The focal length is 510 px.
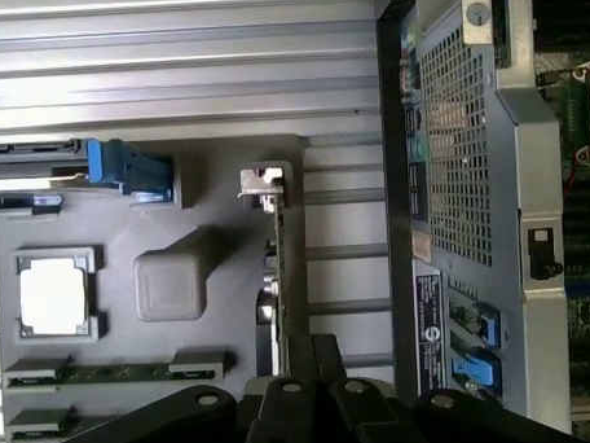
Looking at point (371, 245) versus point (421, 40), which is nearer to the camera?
point (421, 40)

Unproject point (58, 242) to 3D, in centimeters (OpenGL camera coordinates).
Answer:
(-16.3, -1.5, -34.5)

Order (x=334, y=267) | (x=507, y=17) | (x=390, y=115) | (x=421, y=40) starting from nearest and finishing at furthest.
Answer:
1. (x=507, y=17)
2. (x=421, y=40)
3. (x=390, y=115)
4. (x=334, y=267)

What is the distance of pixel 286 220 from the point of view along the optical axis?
0.356 m

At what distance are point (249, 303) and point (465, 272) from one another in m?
0.159

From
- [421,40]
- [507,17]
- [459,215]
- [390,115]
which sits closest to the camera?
[507,17]

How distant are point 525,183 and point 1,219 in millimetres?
325

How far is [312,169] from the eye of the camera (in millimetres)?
361

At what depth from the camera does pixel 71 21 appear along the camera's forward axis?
0.343 meters

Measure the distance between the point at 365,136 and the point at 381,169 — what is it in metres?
0.025

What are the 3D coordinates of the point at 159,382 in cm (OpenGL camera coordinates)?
(-8.7, -10.4, -32.9)

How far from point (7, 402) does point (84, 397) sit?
0.055 metres

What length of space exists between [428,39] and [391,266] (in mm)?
149

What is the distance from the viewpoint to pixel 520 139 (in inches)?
7.55

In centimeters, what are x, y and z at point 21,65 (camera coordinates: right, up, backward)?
(-19.3, 11.0, -34.4)

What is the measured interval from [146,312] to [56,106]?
0.207 m

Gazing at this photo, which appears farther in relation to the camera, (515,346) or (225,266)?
(225,266)

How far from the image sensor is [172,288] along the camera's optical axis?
0.701 ft

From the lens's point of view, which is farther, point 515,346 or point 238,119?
point 238,119

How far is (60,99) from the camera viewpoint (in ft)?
1.138

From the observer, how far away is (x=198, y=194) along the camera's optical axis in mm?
352

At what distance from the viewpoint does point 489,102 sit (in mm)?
211

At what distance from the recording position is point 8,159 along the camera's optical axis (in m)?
0.198
